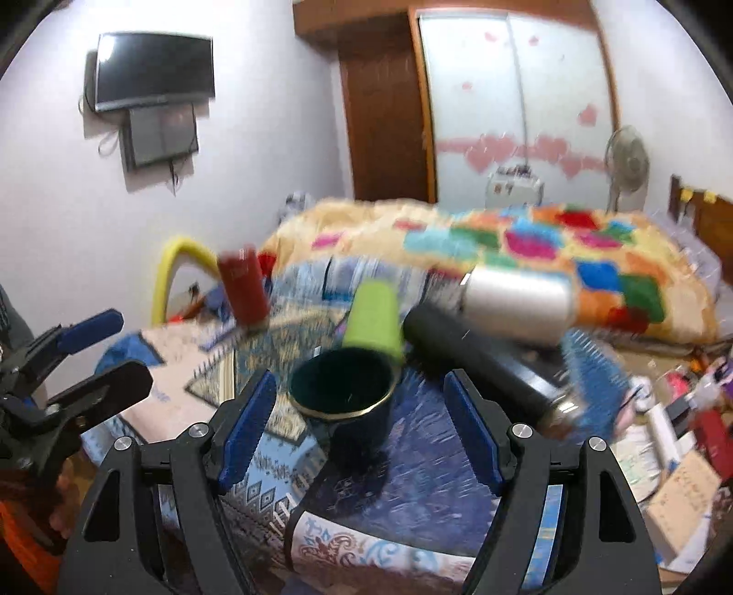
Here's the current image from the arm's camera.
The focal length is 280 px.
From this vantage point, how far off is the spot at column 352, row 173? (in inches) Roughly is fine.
I'd say 110 inches.

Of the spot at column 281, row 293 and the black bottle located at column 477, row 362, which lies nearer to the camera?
The black bottle located at column 477, row 362 is nearer.

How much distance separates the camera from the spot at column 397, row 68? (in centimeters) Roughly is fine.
Around 201 centimeters.

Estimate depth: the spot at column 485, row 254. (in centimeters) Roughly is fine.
The depth is 64 centimeters.

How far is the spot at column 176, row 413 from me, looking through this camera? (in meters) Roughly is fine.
Maybe 0.27 meters.

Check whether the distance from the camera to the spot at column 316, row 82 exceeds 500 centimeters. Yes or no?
No.

